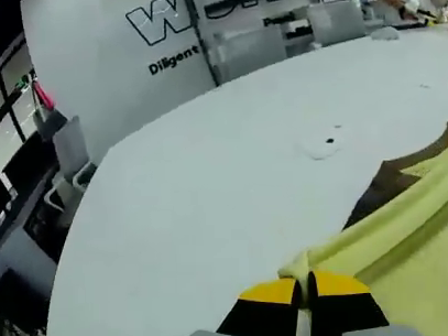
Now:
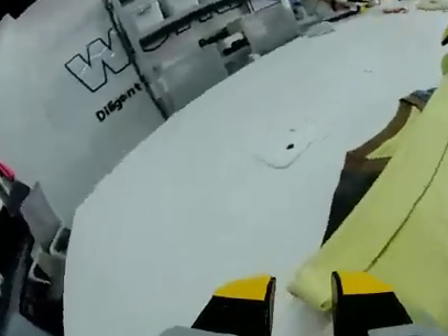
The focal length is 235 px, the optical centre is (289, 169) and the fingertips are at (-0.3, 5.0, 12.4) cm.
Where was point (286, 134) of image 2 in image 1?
[330, 129]
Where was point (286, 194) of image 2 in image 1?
[313, 186]
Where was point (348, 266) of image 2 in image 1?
[338, 270]
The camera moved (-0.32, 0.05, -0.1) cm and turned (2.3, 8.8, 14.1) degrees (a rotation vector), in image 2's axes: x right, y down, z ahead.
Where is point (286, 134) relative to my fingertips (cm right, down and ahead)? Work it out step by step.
In image 1: (330, 129)
Lens distortion: small
With the camera's turn undone = (330, 129) rotated by (-2.3, -8.8, -14.1) degrees = (284, 135)
Disparity in x = 284 − 286 = -2 px, too small to triangulate
Depth by eye ≈ 31.4 cm
Right of the camera = (x − centre x) × depth / focal length = (286 − 289) × 31.4 / 235 = -0.4 cm
Down from the camera = (y − centre y) × depth / focal length = (134 − 169) × 31.4 / 235 = -4.7 cm
Offset = (right, down, depth) − fingertips = (-0.4, -4.7, 31.4) − (-0.3, 5.0, 12.4) = (-0.1, -9.7, 19.0) cm
Between the fingers? no
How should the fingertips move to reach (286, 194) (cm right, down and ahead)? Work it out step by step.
In image 1: (313, 186)
Lens distortion: small
With the camera's turn undone = (313, 186) rotated by (-2.3, -8.8, -14.1) degrees = (282, 193)
Disparity in x = 282 − 286 = -4 px, too small to triangulate
Depth by eye ≈ 22.9 cm
Right of the camera = (x − centre x) × depth / focal length = (286 − 289) × 22.9 / 235 = -0.3 cm
Down from the camera = (y − centre y) × depth / focal length = (194 − 169) × 22.9 / 235 = 2.4 cm
Offset = (right, down, depth) − fingertips = (-0.3, 2.4, 22.9) − (-0.3, 5.0, 12.4) = (0.0, -2.6, 10.5) cm
Between the fingers? no
